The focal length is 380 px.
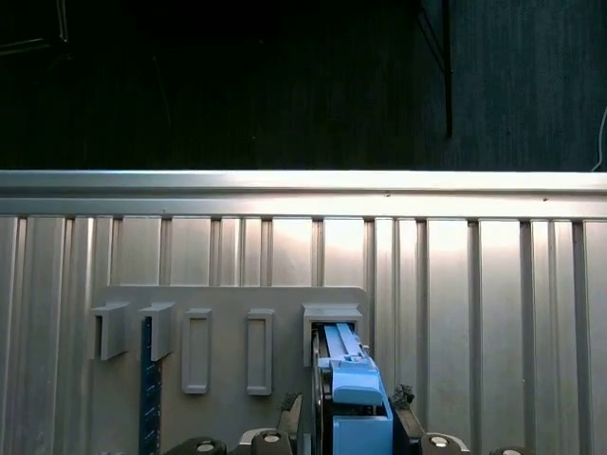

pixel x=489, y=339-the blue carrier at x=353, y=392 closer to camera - The blue carrier at x=353, y=392.
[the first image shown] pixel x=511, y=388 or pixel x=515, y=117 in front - Pixel x=511, y=388.
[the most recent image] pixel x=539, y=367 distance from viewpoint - 0.283 m.
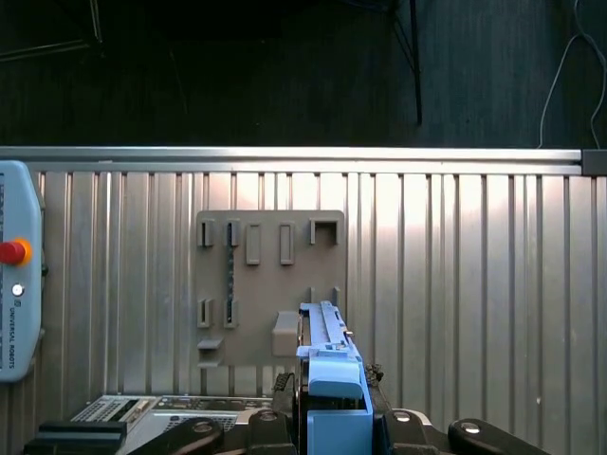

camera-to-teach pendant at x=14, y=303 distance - 0.489 m.
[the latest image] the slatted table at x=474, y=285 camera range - 0.531 m.
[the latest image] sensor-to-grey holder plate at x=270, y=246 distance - 0.520 m.
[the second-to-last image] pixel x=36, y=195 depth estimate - 0.289 m.
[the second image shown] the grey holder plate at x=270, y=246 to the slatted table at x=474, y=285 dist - 0.294 m.
